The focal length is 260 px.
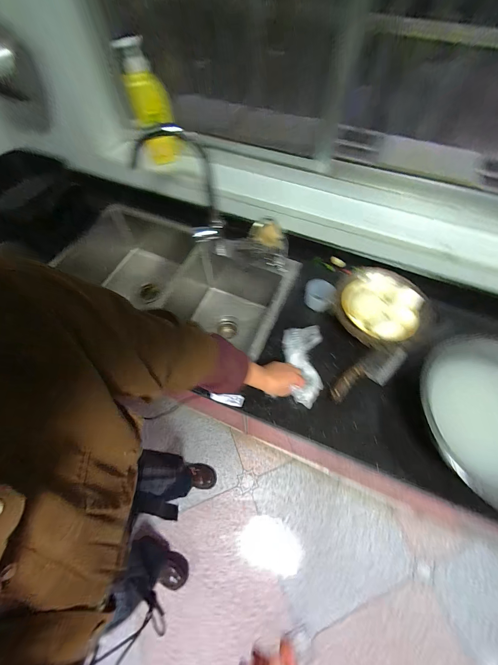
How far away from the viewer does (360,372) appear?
24.86 inches

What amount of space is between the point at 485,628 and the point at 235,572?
0.93 m

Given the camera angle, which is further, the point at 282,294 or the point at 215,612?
the point at 215,612

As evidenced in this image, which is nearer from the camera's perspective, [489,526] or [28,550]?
[28,550]

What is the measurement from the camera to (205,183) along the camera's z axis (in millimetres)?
802

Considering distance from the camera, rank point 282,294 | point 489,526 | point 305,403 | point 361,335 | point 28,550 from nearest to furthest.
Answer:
1. point 28,550
2. point 305,403
3. point 361,335
4. point 282,294
5. point 489,526

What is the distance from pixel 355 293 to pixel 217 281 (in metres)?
0.50

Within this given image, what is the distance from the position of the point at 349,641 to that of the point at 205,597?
534mm

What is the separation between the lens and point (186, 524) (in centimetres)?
108.7

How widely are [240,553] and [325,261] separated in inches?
46.69

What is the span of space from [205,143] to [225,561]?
1.55 metres

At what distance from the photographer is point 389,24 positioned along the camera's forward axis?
2.266 ft

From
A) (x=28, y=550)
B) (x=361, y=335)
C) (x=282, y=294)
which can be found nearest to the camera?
(x=28, y=550)

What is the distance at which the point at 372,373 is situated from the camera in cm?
62.9

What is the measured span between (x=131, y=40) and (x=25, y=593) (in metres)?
0.99

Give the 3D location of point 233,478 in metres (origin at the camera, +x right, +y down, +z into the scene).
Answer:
(-0.073, 0.668, 1.174)

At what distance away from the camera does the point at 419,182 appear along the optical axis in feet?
2.31

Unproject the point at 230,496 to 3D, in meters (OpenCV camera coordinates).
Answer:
(-0.080, 0.728, 1.139)

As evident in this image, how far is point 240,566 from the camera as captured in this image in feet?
3.38

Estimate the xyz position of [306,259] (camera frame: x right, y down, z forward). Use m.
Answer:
(0.183, -0.232, 0.820)

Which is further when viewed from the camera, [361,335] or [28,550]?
[361,335]

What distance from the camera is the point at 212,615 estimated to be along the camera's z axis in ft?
3.16

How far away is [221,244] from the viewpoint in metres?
0.81
